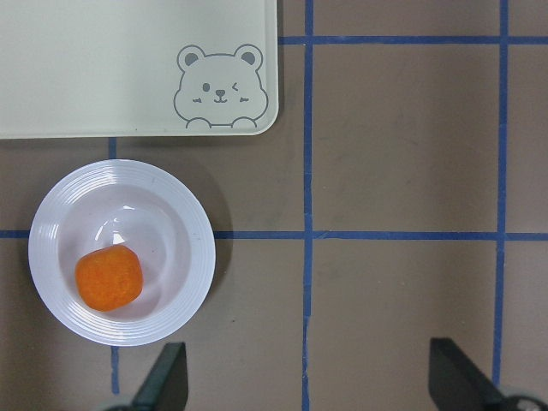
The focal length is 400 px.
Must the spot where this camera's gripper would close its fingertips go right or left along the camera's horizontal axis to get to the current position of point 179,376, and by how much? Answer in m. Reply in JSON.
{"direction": "left", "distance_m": 0.045}

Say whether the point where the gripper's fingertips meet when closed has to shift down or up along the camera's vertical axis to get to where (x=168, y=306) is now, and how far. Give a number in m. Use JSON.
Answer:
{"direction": "down", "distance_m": 0.065}

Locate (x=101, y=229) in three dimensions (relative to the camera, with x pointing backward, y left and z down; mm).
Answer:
(-499, 218, 31)

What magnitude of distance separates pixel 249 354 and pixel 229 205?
0.193 m

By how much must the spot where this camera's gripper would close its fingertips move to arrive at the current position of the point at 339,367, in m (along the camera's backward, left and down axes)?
(-0.346, -0.069, 0.148)

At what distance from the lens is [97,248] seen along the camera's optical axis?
0.502 meters

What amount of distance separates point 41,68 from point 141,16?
142 millimetres

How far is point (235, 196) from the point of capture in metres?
0.500

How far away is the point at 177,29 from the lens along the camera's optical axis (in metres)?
0.490

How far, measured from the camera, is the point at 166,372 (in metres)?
0.124

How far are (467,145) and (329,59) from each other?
20.2 cm

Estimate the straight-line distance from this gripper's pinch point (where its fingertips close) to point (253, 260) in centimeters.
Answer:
34.6

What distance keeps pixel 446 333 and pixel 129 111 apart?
485mm

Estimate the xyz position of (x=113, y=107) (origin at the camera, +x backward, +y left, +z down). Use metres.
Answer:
(-0.496, 0.202, -0.122)

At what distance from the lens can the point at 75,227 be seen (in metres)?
0.489

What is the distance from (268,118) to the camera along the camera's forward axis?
49.3cm

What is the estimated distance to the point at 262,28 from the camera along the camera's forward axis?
1.604 ft

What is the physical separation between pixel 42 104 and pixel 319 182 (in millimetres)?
361

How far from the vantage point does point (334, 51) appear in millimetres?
490

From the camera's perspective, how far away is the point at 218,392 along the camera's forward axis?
20.11 inches

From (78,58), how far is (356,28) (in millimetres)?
347

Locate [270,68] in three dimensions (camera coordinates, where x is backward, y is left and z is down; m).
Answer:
(-0.490, 0.007, -0.169)
